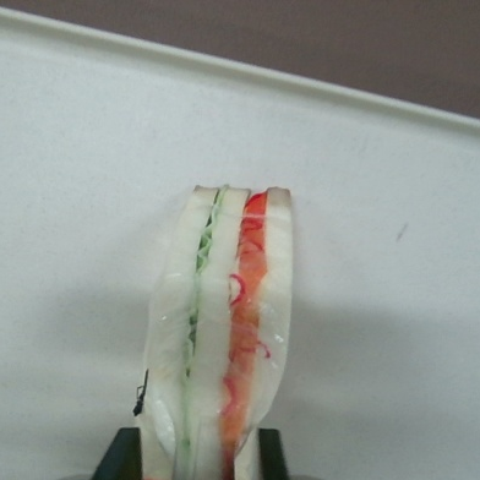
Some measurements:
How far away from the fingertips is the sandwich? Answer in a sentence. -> The distance separating the sandwich from the fingertips is 3.4 cm.
